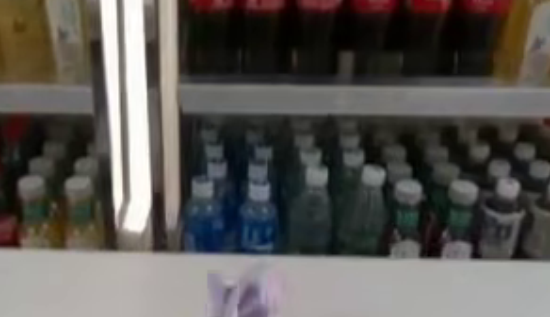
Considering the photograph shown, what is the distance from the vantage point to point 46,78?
2.743ft

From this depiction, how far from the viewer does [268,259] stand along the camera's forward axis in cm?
33.7

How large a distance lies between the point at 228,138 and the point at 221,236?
0.219m

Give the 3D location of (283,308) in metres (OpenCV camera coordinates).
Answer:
(0.004, 0.072, 0.299)

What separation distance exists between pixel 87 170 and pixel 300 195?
32.6cm

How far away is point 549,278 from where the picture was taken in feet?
1.106

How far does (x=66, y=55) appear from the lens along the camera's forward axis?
0.815m

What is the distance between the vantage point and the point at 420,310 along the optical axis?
30.6 cm

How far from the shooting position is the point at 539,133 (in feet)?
3.592

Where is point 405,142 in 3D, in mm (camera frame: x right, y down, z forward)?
(220, -25, 1097)

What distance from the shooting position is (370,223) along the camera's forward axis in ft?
3.067

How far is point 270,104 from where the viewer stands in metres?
0.841

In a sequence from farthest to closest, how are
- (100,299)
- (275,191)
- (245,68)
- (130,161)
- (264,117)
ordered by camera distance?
(264,117), (275,191), (245,68), (130,161), (100,299)

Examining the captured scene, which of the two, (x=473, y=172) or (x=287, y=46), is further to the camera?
(x=473, y=172)

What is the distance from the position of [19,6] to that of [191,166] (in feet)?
1.189

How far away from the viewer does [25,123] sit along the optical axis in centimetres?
100.9

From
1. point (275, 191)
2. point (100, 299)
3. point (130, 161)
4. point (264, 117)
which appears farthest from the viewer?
point (264, 117)

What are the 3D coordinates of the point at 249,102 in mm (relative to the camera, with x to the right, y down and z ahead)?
(-36, -72, 836)

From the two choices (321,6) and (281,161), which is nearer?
(321,6)

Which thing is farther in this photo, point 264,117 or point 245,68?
point 264,117

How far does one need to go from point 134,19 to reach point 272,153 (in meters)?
0.389

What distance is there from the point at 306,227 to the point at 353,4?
31.7 cm

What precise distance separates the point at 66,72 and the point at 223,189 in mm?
283
